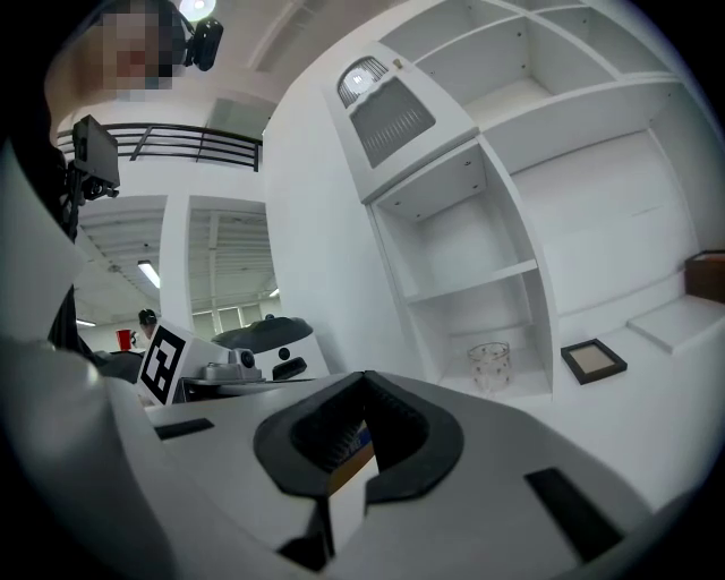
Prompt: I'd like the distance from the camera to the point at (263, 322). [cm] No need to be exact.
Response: ~69 centimeters.

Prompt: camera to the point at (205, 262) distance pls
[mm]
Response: ~2342 millimeters.

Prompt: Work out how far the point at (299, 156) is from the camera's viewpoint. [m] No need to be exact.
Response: ~1.09 meters.

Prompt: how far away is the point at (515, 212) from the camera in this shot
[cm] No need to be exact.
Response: ~22 centimeters.

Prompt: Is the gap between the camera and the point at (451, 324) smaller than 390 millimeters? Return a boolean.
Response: False

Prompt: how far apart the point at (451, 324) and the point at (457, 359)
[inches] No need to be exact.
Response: ~5 inches.

